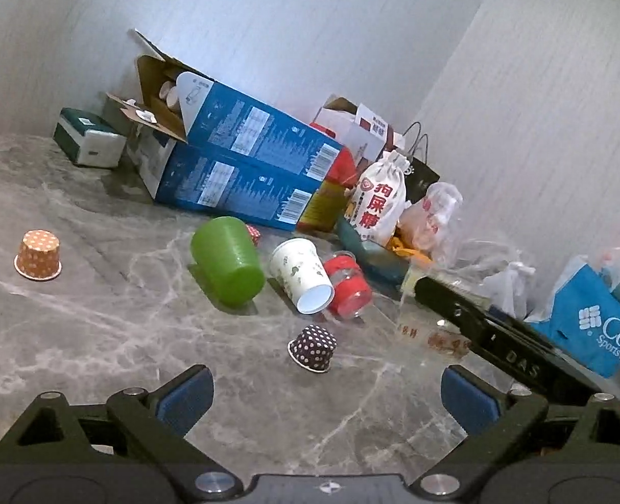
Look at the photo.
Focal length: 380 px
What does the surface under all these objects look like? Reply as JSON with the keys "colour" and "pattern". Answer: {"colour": "grey", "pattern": "marbled"}
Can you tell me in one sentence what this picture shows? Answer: A gripper reaches toward a cluttered tabletop with cups, small polka-dot liners, blue cardboard boxes and several bags against a pale wall.
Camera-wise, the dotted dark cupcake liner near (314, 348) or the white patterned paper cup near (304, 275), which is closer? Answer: dotted dark cupcake liner
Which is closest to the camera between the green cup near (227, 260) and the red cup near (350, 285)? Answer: green cup
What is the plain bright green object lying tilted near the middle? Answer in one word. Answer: Cup
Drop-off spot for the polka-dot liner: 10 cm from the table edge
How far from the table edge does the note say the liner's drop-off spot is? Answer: 10 cm
